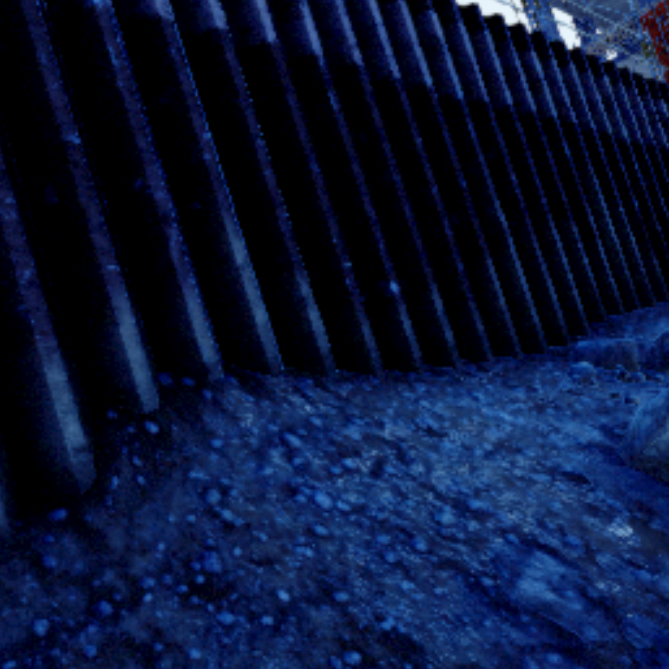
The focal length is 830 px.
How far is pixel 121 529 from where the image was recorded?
412 centimetres

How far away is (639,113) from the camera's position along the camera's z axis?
12.2 meters

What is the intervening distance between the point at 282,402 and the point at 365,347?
124 centimetres

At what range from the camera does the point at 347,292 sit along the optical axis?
6350 millimetres

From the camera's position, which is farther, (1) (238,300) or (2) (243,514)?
(1) (238,300)

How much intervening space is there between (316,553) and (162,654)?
89 centimetres

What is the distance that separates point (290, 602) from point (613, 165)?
8913 mm

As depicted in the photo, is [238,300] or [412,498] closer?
[412,498]

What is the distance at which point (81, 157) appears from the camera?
5.14 meters

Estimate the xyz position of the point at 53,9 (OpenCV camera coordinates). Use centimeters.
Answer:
(-171, -199, 560)

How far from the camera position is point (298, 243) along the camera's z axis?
637 centimetres

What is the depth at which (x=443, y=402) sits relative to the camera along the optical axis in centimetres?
589

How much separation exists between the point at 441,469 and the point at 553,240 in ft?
16.0

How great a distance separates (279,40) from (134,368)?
11.4ft

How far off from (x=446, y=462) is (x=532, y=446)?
77cm

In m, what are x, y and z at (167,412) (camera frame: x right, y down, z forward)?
(-0.93, 0.47, 4.85)

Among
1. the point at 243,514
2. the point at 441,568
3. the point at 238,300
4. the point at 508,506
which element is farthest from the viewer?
the point at 238,300

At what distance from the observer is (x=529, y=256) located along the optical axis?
8.56 meters

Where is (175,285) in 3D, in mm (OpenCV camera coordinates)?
(-951, -279, 5289)

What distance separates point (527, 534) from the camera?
14.1 feet

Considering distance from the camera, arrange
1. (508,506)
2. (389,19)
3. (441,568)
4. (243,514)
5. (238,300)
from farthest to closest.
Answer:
(389,19)
(238,300)
(508,506)
(243,514)
(441,568)

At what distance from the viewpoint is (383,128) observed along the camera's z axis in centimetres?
741
